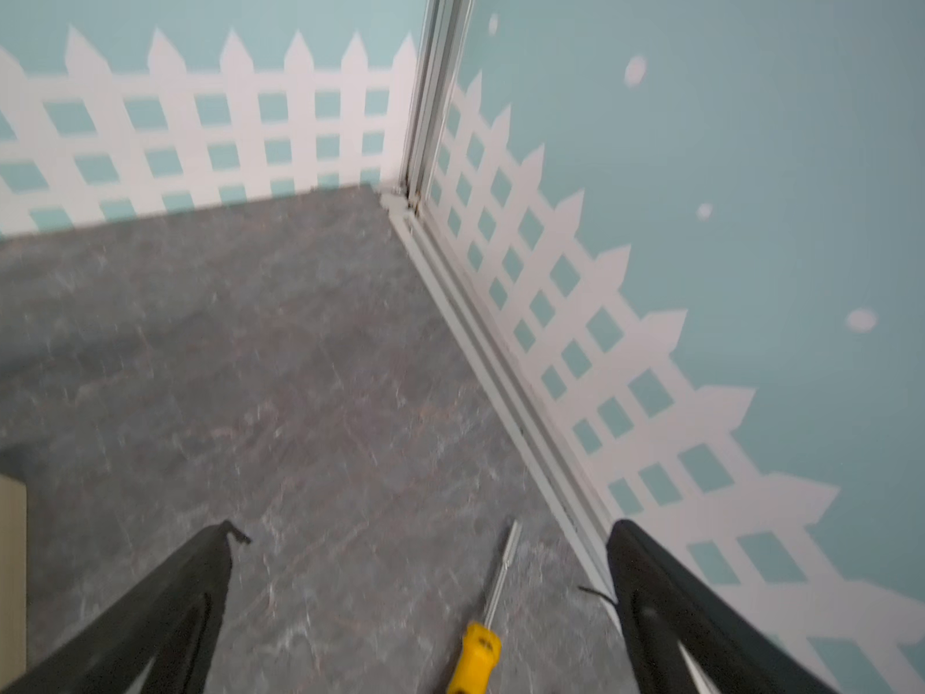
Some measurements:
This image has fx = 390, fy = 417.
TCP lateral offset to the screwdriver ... Right by 40 millimeters
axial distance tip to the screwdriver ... 81 millimeters
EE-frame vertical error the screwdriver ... Down by 209 millimeters
